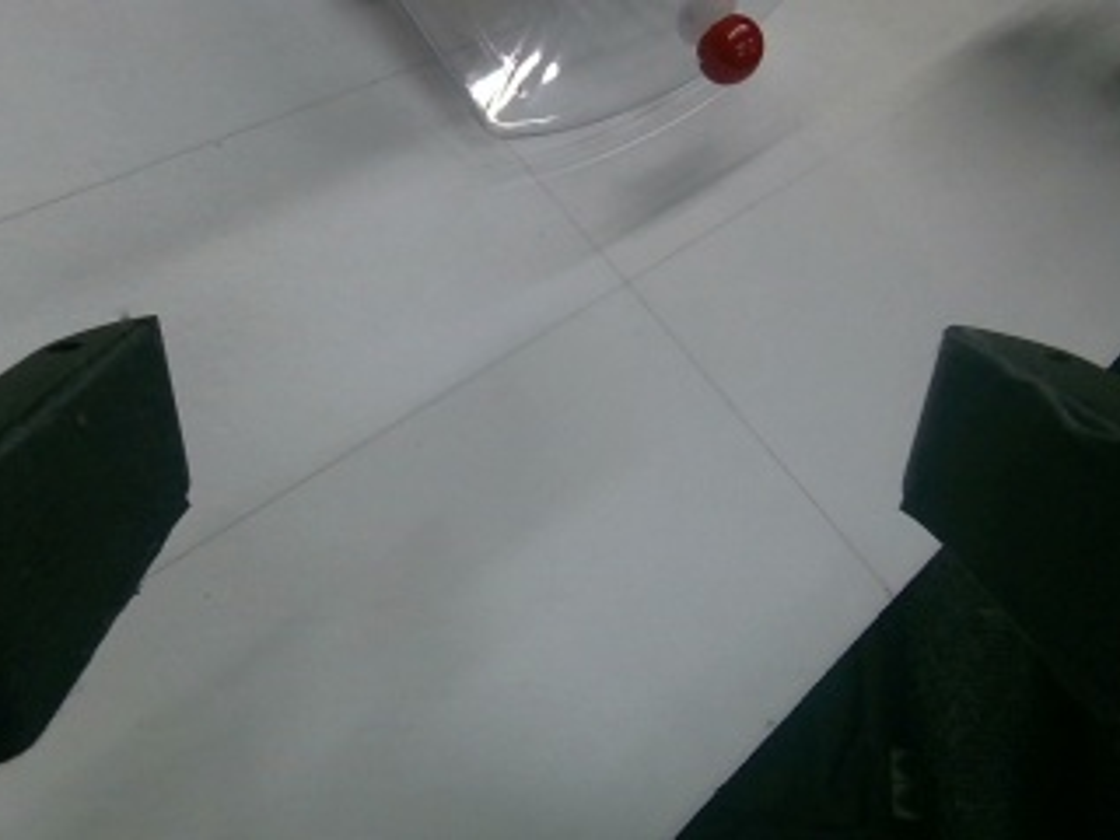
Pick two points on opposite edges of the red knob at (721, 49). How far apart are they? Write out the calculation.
Real size ≈ 1.6 cm
Edges: (698, 49), (761, 49)
Size in pixels = 761 - 698 = 63 px
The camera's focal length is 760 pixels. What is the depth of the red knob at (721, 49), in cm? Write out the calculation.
Depth = focal length × real size / size in pixels = 760 × 1.6 / 63 = 19.3 cm
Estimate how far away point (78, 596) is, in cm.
7.2
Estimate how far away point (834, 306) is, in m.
0.226
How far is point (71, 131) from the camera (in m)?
0.190
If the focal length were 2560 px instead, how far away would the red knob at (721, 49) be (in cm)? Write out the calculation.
Depth = focal length × real size / size in pixels = 2560 × 1.6 / 63 = 65.0 cm
